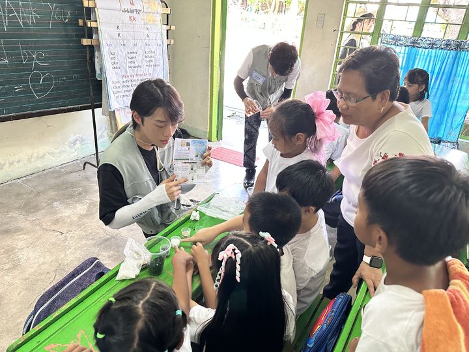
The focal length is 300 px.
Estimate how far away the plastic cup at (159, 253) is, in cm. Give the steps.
Endpoints: (152, 236), (158, 275)
Actual size ≈ 18.4 cm
Size in pixels = sqrt((158 - 152)^2 + (275 - 236)^2) = 39 px
Depth = focal length * actual size / size in pixels = 300 * 18.4 / 39 = 141.5 cm
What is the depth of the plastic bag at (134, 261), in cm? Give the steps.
Endpoints: (132, 238), (120, 280)
Actual size ≈ 19.5 cm
Size in pixels = sqrt((132 - 120)^2 + (280 - 238)^2) = 44 px
Depth = focal length * actual size / size in pixels = 300 * 19.5 / 44 = 133.0 cm
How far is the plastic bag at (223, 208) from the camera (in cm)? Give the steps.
Endpoints: (198, 205), (242, 212)
Actual size ≈ 28.2 cm
Size in pixels = sqrt((242 - 198)^2 + (212 - 205)^2) = 45 px
Depth = focal length * actual size / size in pixels = 300 * 28.2 / 45 = 188.0 cm
